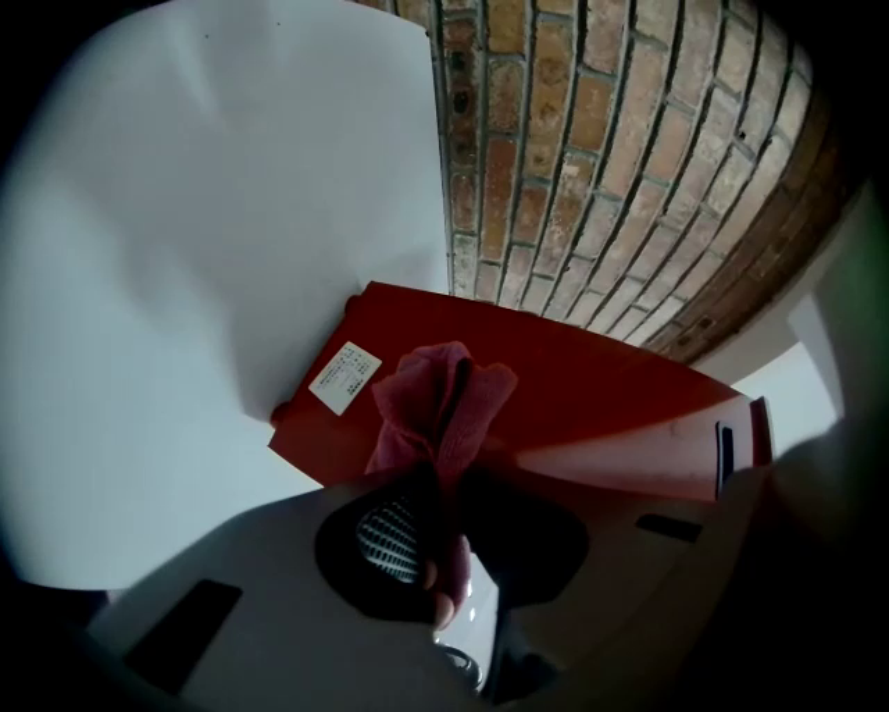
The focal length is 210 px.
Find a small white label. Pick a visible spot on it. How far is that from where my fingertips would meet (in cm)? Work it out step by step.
Where the fingertips would meet: pixel (458, 454), depth ≈ 11.0 cm
Small white label: pixel (345, 374), depth ≈ 15.0 cm
Forward = object depth − fingertip depth = 15.0 − 11.0 = 4.0 cm
Right of the fingertips ≈ -8.3 cm
Down from the fingertips ≈ -4.1 cm
Straight-line distance = √(forward² + right² + down²) = √(4.0² + (-8.3)² + (-4.1)²) = 10.1 cm
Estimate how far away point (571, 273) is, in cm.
36.6
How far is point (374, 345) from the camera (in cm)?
16.1
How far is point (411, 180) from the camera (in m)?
0.227
